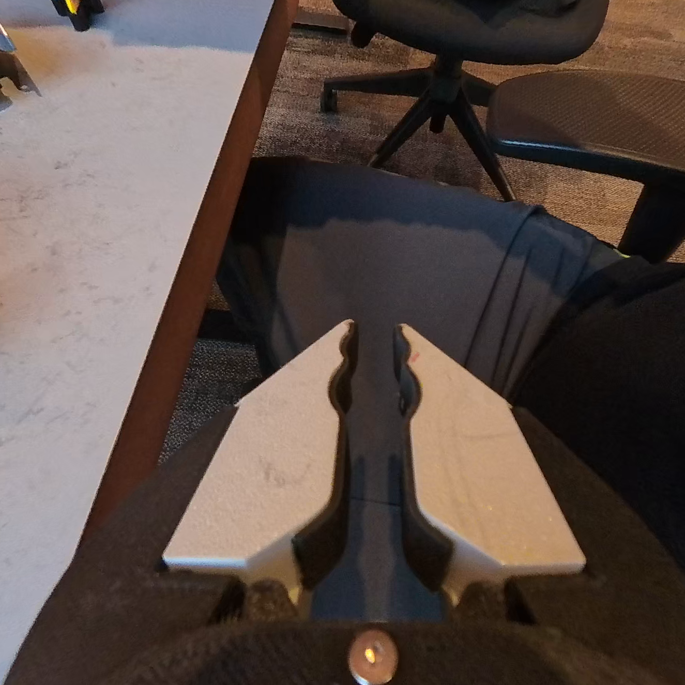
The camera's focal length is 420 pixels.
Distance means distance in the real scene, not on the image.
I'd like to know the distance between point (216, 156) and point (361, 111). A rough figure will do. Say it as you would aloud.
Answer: One hundred twenty-four centimetres
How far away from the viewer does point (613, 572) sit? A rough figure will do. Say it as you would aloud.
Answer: Six centimetres
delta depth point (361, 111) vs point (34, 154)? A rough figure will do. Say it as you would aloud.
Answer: One hundred nine centimetres
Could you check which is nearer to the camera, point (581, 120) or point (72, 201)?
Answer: Point (72, 201)
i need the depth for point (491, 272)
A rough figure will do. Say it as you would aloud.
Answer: Twenty-eight centimetres
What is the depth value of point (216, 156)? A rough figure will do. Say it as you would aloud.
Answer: Twenty centimetres
